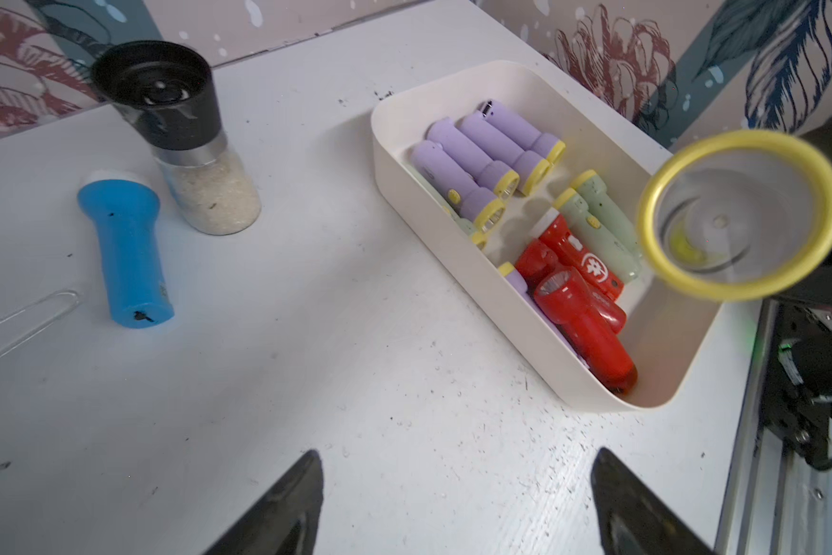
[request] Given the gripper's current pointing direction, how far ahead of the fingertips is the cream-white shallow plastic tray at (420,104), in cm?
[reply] Approximately 34.0 centimetres
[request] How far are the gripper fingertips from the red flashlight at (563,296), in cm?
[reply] Approximately 21.6 centimetres
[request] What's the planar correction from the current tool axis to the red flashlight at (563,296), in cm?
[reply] Right by 9.7 centimetres, down by 5.3 centimetres
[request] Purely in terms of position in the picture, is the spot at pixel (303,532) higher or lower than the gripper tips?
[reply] Lower
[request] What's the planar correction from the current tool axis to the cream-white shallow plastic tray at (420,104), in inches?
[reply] Left by 1.5 inches, up by 3.5 inches
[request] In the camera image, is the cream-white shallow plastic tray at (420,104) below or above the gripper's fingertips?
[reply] Above
